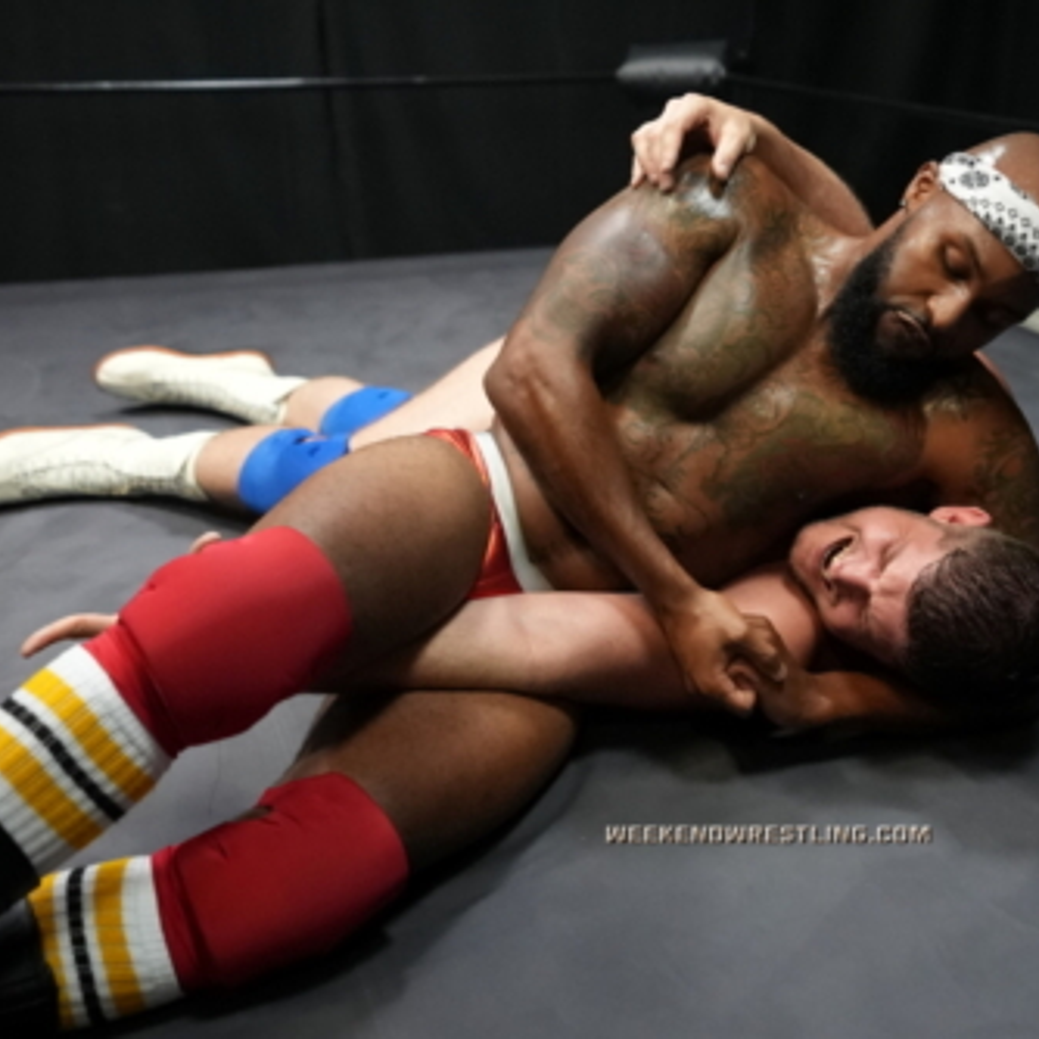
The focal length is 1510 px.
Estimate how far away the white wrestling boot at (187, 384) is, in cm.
240.0
